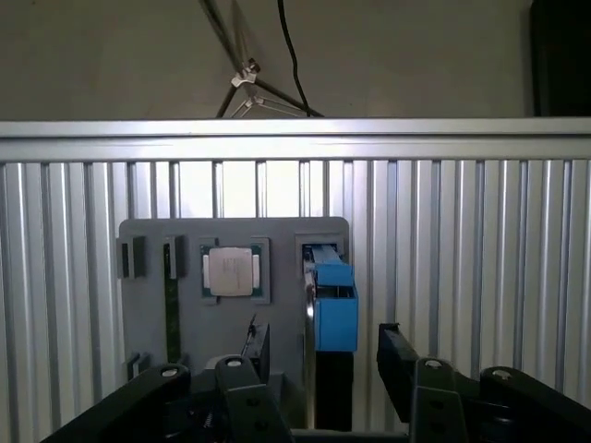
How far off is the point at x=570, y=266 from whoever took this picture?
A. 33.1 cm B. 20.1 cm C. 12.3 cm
A
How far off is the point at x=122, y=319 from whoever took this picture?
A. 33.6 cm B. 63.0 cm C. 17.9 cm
A
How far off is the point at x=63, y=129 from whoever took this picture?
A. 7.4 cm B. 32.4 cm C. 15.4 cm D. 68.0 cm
B
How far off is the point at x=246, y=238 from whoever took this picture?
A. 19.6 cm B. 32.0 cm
B
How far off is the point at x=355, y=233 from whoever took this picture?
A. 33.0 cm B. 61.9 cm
A
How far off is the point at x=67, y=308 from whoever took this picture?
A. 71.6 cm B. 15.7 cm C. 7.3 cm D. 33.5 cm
D
